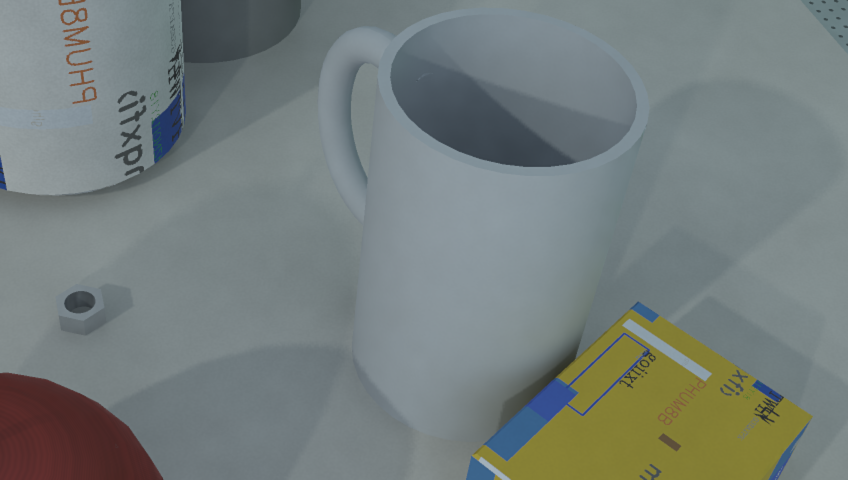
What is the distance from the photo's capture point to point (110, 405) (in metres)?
0.321

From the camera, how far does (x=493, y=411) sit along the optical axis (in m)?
0.316

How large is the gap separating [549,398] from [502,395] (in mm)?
18

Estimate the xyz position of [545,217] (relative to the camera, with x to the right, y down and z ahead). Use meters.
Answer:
(0.028, -0.005, 0.266)

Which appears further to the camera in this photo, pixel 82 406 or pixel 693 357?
pixel 693 357

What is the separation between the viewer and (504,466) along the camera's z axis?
0.281m

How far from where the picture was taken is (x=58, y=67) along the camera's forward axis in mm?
336

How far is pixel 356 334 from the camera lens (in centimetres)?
33.2

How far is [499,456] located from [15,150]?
0.586ft

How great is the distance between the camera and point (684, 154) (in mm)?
426

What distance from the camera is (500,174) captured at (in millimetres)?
256

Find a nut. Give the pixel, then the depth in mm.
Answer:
[81,300], 343 mm

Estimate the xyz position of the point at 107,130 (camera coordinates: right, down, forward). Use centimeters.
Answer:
(-9.7, -3.4, 35.9)

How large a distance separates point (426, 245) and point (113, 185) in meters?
0.148

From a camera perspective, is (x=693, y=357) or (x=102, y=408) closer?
(x=102, y=408)

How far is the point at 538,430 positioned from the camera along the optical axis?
0.952 feet

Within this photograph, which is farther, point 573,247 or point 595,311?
point 595,311

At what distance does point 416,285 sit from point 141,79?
12.4cm
